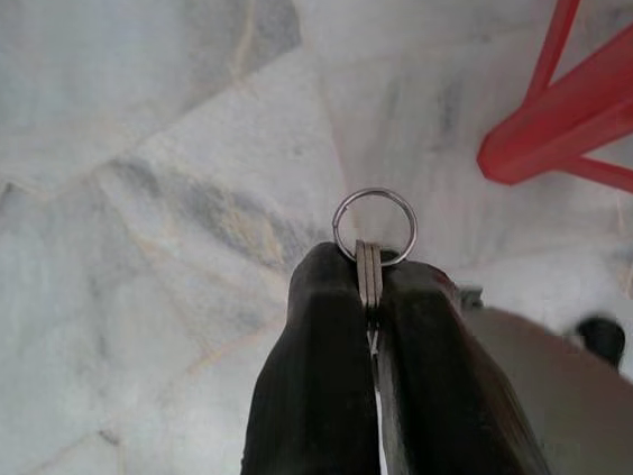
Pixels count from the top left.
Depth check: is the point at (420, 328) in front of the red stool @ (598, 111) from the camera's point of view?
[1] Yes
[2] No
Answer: 1
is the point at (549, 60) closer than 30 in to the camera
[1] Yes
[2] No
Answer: 1
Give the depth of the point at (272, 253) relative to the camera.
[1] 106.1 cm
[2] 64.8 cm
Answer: 2
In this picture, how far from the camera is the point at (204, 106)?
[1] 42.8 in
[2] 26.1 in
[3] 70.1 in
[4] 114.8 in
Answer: 2
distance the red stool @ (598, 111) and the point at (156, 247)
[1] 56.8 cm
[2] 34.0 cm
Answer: 1
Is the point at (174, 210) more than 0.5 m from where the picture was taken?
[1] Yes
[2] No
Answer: 1
